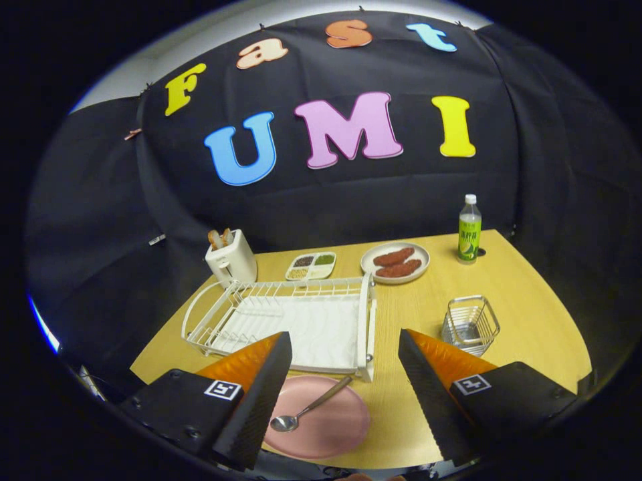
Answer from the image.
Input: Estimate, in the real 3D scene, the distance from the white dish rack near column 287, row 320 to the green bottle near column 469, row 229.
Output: 52.3 centimeters
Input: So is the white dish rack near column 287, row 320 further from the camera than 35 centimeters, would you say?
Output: yes
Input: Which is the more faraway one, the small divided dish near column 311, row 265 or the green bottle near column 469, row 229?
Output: the small divided dish
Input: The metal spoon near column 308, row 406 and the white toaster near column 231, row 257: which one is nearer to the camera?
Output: the metal spoon
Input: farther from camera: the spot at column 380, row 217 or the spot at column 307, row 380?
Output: the spot at column 380, row 217
